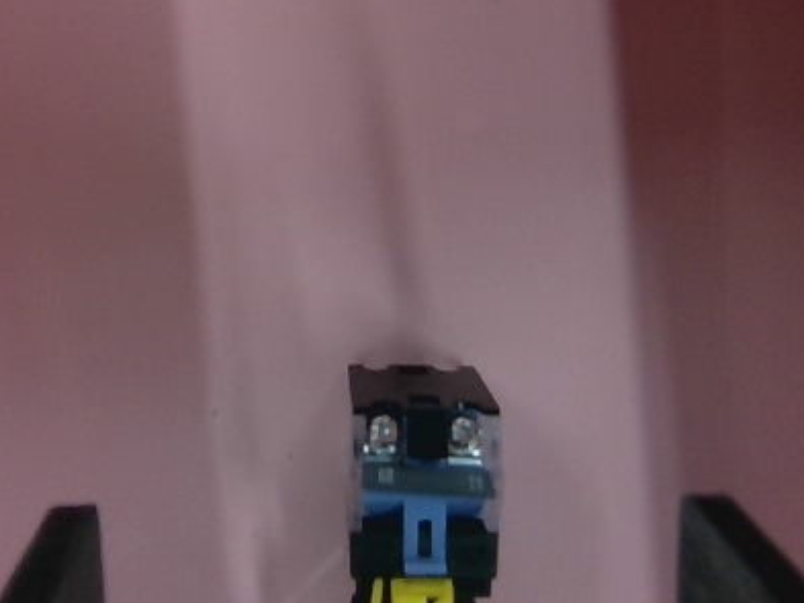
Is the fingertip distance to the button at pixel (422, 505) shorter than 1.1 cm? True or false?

False

